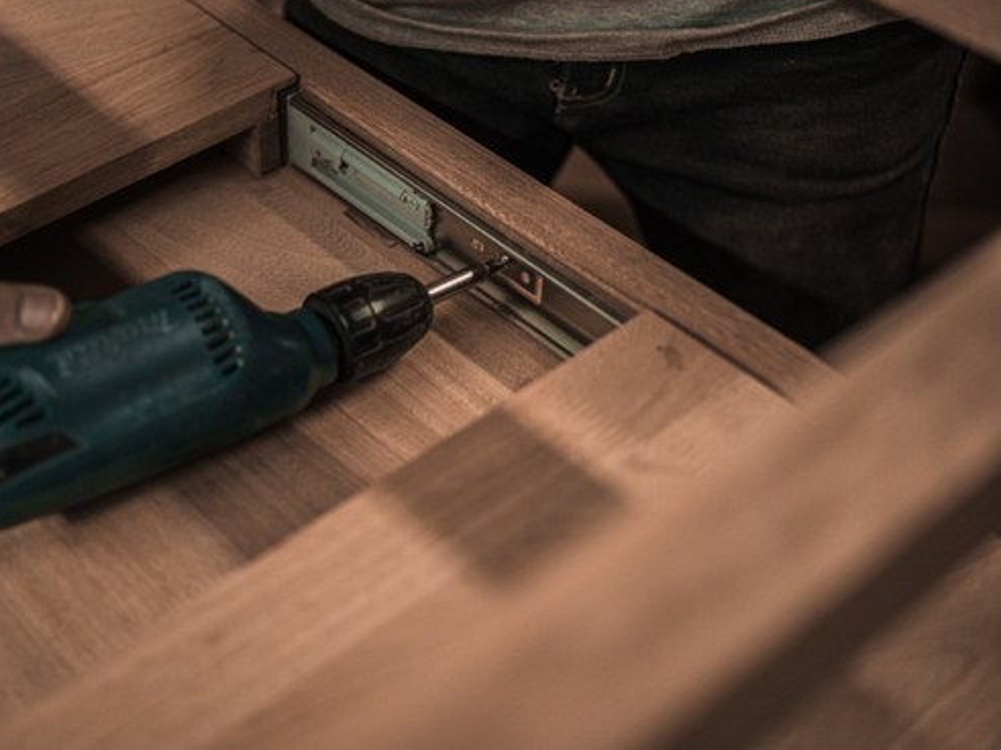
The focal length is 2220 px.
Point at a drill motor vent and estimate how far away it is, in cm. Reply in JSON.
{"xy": [211, 327], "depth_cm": 93.6}
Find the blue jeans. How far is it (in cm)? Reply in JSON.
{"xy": [726, 149], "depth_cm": 124.3}
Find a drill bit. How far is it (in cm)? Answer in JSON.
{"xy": [465, 278], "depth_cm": 103.9}
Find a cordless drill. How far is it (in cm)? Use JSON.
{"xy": [131, 376], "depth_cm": 91.5}
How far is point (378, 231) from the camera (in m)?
1.106
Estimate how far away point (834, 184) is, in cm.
124.3
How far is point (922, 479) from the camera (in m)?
0.676
